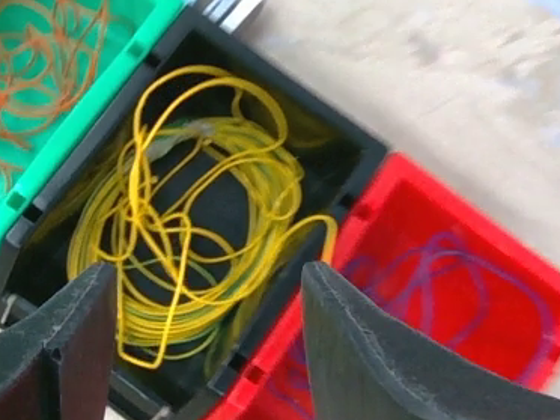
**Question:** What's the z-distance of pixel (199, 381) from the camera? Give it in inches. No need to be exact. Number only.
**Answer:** 14

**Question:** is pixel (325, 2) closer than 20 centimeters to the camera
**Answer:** No.

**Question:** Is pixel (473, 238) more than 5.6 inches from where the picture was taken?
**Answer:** Yes.

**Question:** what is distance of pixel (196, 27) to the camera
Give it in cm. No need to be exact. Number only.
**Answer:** 31

